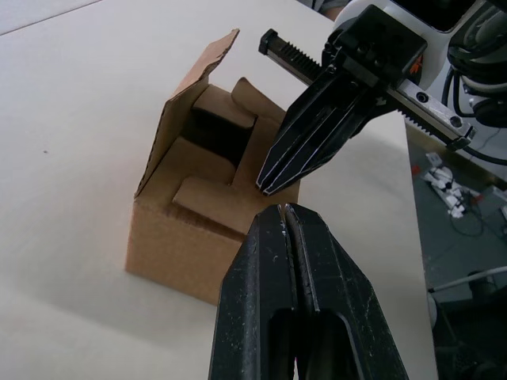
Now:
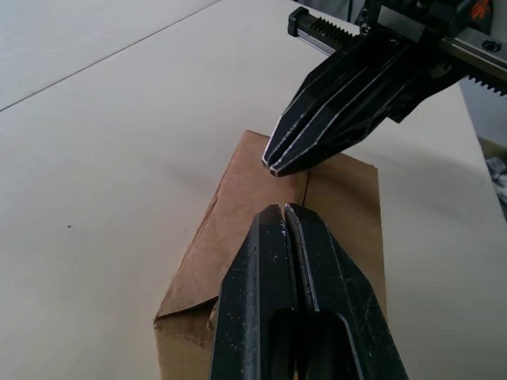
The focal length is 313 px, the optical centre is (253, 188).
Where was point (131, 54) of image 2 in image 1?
[108, 11]
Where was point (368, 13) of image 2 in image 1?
moved
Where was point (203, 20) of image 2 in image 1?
out of view
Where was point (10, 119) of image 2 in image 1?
out of view
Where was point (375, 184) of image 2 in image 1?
hidden
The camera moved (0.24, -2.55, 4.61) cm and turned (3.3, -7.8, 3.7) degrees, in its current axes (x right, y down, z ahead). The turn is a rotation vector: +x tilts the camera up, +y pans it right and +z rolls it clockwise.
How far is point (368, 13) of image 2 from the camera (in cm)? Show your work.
Match in image 1: it moved, so can't triangulate
Depth by eye ≈ 12.7 cm
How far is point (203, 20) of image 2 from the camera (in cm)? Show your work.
Match in image 1: out of view, so can't triangulate
Depth by eye ≈ 37.4 cm
